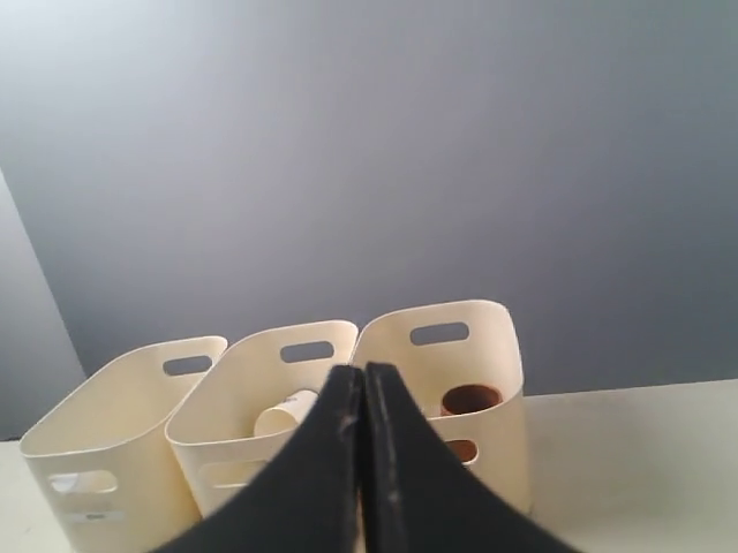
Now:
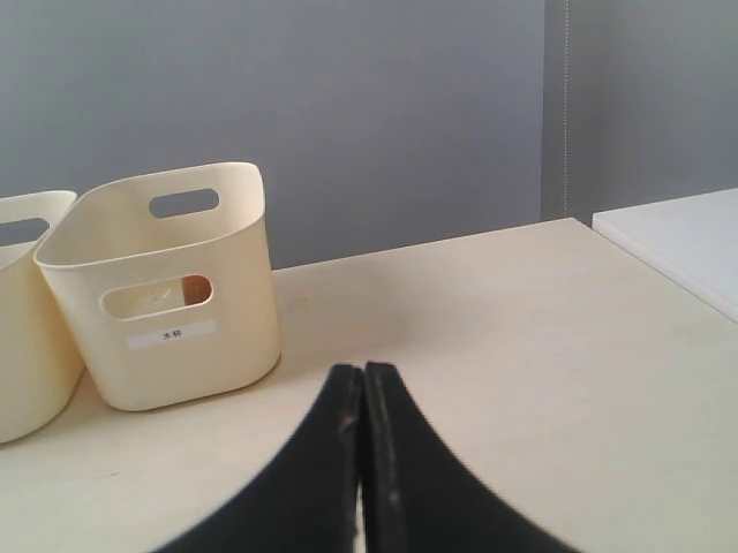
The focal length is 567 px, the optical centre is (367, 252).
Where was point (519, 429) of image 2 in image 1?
out of view
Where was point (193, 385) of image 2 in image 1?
hidden
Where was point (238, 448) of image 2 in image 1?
out of view
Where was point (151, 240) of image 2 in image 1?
[410, 364]
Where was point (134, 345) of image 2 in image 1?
hidden
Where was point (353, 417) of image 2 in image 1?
on the gripper
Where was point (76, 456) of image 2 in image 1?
out of view
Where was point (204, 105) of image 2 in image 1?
[449, 222]
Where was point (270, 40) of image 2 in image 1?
[512, 165]
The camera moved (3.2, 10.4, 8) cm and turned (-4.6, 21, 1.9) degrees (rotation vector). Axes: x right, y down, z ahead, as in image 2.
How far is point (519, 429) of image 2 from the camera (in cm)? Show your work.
In image 1: out of view, so can't triangulate
Estimated depth ≈ 41.0 cm
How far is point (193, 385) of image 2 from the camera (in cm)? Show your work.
In image 1: hidden, so can't triangulate
Estimated depth ≈ 47.0 cm
